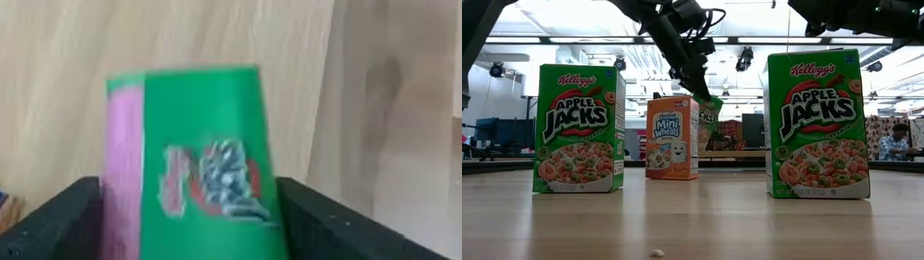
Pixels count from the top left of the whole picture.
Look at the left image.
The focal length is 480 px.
Between the green cereal box at (201, 207) and pixel (27, 95), the object deeper in the scene is pixel (27, 95).
The front-to-back separation from pixel (74, 228) back to pixel (383, 146) is 19.6 centimeters.
From where the picture was taken, pixel (254, 183) is about 9.8 centimeters away.
Comparing pixel (399, 11) and pixel (78, 202), the more distant object is pixel (399, 11).
The photo places pixel (134, 84) at a depth of 10.8 centimeters.
